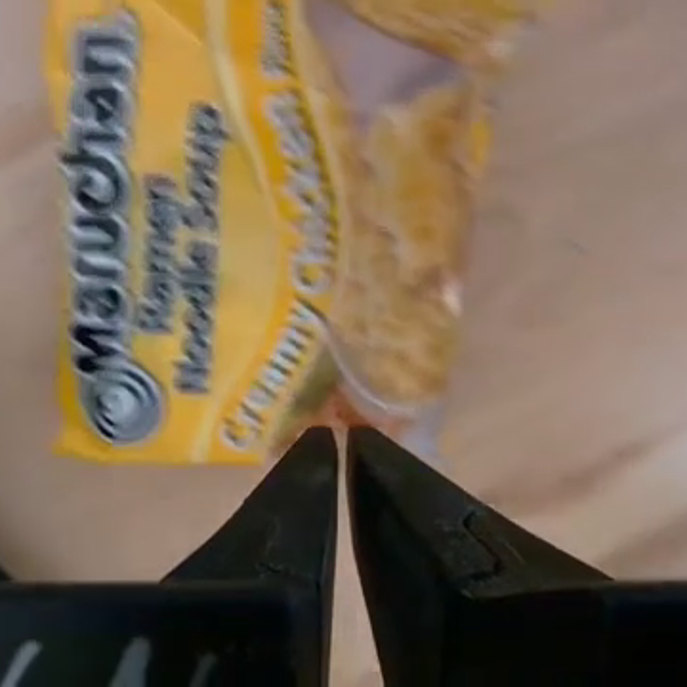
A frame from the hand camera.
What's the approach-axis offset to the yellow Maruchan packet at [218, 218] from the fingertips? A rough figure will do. approx. 5 centimeters
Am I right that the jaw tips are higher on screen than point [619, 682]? yes
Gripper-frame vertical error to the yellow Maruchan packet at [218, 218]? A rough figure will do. 4 centimeters up
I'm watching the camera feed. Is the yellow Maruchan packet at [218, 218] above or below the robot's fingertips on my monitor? above
